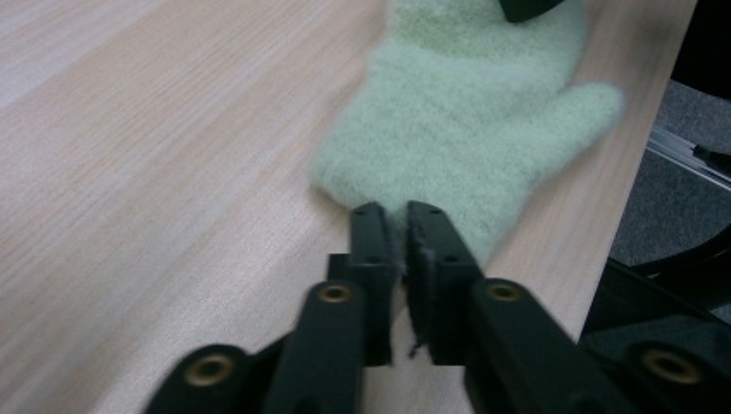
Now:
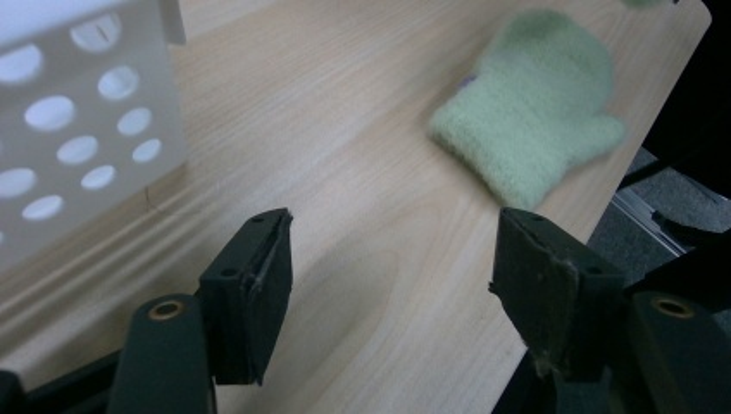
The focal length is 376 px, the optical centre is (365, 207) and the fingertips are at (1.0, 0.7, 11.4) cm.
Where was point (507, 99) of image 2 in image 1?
[409, 111]
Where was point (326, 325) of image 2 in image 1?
out of view
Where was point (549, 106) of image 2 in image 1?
[479, 103]
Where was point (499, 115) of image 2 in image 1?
[397, 144]
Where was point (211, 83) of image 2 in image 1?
out of view
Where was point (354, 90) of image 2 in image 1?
[210, 152]
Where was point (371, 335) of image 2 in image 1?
out of view
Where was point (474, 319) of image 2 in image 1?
out of view
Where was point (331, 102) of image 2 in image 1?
[174, 181]
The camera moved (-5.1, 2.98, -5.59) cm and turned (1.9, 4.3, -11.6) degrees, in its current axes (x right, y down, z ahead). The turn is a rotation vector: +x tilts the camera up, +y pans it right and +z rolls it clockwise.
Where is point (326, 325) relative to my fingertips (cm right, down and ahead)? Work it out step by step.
Match in image 1: out of view, so can't triangulate
Estimated depth ~ 12.8 cm
Right of the camera = (x - centre x) * depth / focal length = (326 - 365) * 12.8 / 376 = -1.3 cm
Down from the camera = (y - centre y) * depth / focal length = (325 - 207) * 12.8 / 376 = 4.0 cm
Offset = (right, down, depth) - fingertips = (-1.3, 4.0, 12.8) - (1.0, 0.7, 11.4) = (-2.3, 3.3, 1.4) cm
Is that point where the fingertips would close? no
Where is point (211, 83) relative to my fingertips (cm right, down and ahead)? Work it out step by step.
Match in image 1: out of view, so can't triangulate
Estimated depth ~ 15.6 cm
Right of the camera = (x - centre x) * depth / focal length = (211 - 365) * 15.6 / 376 = -6.4 cm
Down from the camera = (y - centre y) * depth / focal length = (83 - 207) * 15.6 / 376 = -5.1 cm
Offset = (right, down, depth) - fingertips = (-6.4, -5.1, 15.6) - (1.0, 0.7, 11.4) = (-7.4, -5.8, 4.2) cm
Is that point where the fingertips would close? no
